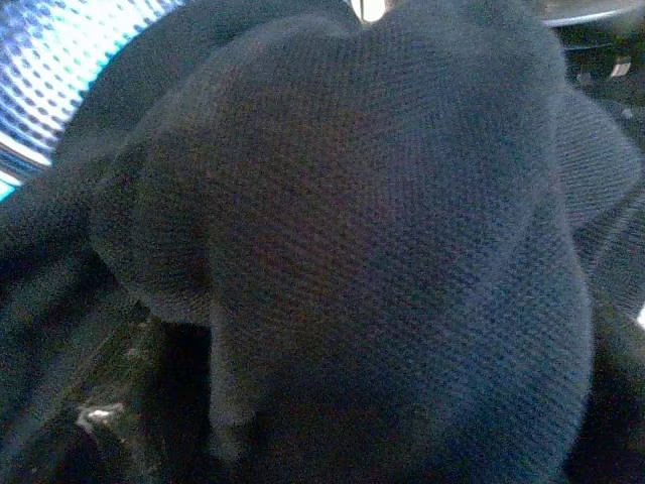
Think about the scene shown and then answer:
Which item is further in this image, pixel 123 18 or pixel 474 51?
pixel 123 18

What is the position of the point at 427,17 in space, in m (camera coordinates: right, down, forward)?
(0.016, -0.035, 0.064)

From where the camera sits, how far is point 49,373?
0.280 feet

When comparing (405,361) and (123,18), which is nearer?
(405,361)

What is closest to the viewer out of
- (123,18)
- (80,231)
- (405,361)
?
(405,361)

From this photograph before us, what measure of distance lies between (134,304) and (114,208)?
0.058 feet

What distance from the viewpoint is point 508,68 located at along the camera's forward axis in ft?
0.199

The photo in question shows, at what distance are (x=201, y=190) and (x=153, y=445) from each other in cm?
3.8

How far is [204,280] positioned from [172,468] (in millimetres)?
31

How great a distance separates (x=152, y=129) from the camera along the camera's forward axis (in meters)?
0.062

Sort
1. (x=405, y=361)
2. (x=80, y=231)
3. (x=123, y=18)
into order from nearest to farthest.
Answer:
(x=405, y=361), (x=80, y=231), (x=123, y=18)

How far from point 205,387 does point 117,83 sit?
68 mm

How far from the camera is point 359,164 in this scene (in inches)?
2.12

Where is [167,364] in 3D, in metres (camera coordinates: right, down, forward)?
(-0.025, 0.019, 0.065)

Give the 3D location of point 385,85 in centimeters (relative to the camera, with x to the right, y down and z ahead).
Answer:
(0.8, -2.1, 5.7)

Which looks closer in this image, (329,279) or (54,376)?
(329,279)

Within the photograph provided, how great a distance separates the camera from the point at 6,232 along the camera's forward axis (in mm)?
73

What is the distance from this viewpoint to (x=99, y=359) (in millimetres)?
60

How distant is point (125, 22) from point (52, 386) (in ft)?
1.450

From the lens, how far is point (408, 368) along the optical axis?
53mm

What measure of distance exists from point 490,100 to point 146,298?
0.061 metres

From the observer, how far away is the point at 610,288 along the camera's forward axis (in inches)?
3.31

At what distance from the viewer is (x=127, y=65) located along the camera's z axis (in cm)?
9.0
